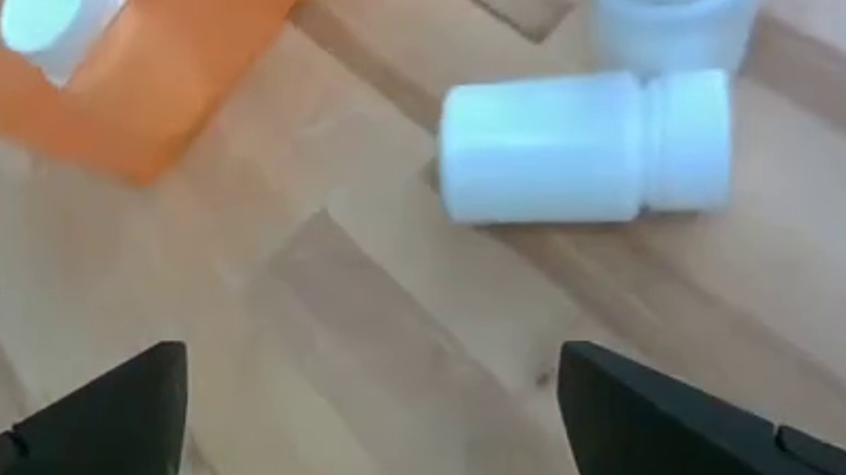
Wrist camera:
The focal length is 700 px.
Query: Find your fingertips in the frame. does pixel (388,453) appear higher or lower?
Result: Lower.
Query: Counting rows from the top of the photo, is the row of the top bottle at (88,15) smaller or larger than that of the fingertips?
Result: Smaller.
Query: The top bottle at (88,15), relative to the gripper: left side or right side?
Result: left
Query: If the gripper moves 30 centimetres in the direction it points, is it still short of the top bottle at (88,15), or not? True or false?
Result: False.
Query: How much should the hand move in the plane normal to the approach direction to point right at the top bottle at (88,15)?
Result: 8.5 centimetres to the left; 5.2 centimetres up.
